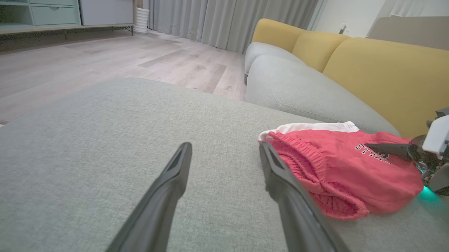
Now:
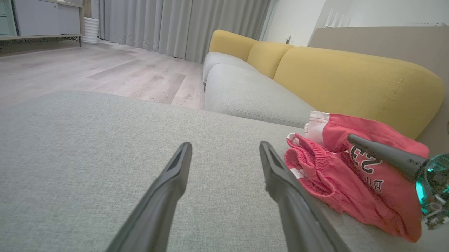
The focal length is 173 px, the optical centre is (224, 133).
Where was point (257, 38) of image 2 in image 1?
[305, 27]
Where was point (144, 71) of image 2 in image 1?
[188, 61]
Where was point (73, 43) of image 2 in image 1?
[126, 32]
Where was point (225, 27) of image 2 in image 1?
[271, 15]
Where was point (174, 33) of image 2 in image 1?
[218, 22]
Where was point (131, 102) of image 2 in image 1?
[187, 92]
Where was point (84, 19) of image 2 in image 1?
[136, 9]
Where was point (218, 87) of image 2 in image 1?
[265, 80]
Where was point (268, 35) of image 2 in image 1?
[318, 24]
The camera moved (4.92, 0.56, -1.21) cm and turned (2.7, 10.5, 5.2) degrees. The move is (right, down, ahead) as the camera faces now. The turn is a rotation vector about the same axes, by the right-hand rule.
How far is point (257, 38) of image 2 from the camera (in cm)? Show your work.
In image 1: (305, 27)
Lens distortion: small
Corrected for the turn = (305, 27) rotated by (-2.7, -10.5, -5.2) degrees = (259, 39)
Shift in x = 259 - 257 = 2 px, too small to triangulate
Estimated depth ≈ 337.7 cm
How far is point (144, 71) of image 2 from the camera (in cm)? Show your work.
In image 1: (188, 61)
Lens distortion: small
Corrected for the turn = (188, 61) rotated by (-2.7, -10.5, -5.2) degrees = (148, 72)
Shift in x = 148 - 144 = 4 px, too small to triangulate
Estimated depth ≈ 192.8 cm
